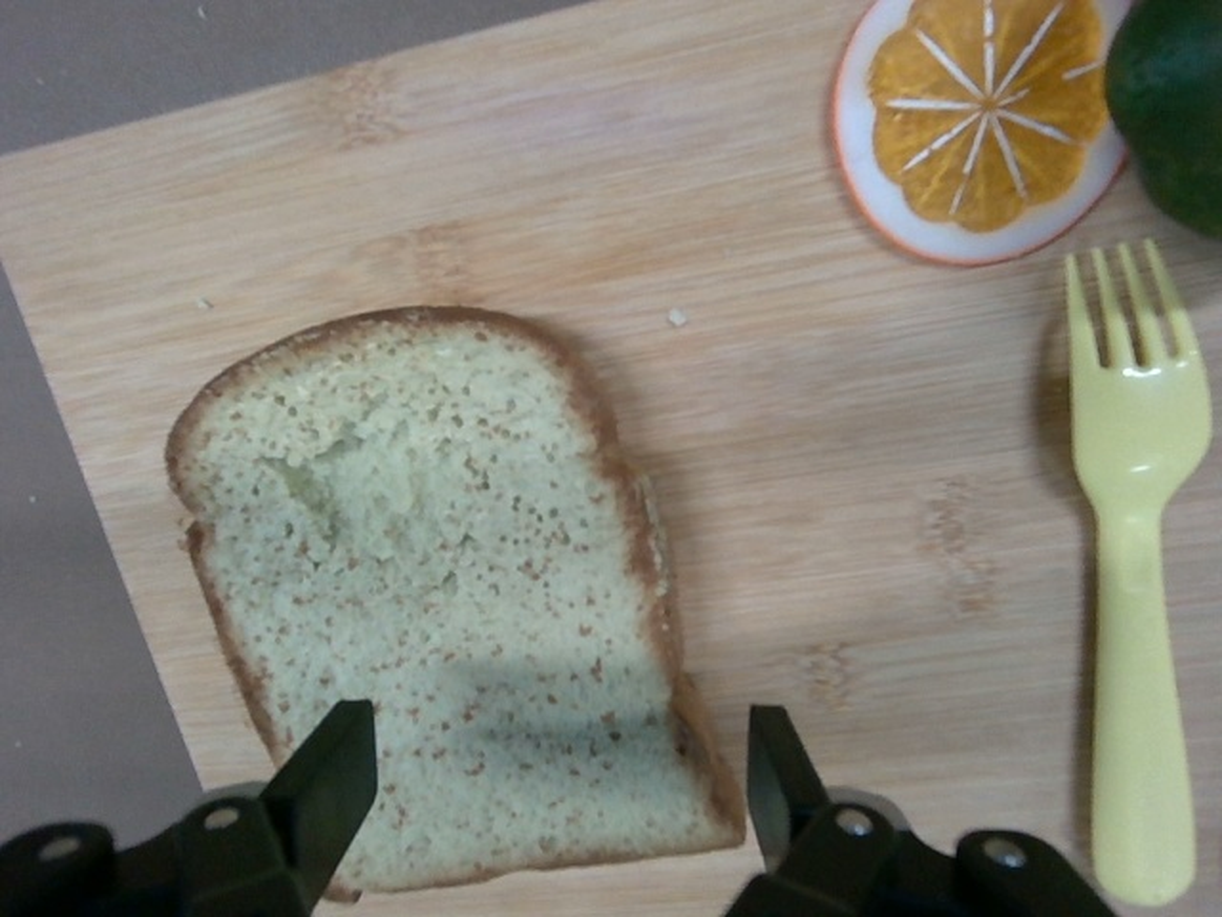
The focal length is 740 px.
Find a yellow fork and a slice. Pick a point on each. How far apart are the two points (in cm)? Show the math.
Yellow fork: pixel (1137, 574), depth ≈ 15.9 cm
Slice: pixel (440, 593), depth ≈ 17.4 cm
Offset in the image plane ≈ 15.5 cm
Depth offset = 17.4 - 15.9 = 1.5 cm
Distance = √(offset in the image plane² + depth offset²) = √(15.5² + 1.5²) = 15.6 cm
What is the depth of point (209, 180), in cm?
16.6
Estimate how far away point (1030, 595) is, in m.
0.168
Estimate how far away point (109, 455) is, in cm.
18.8
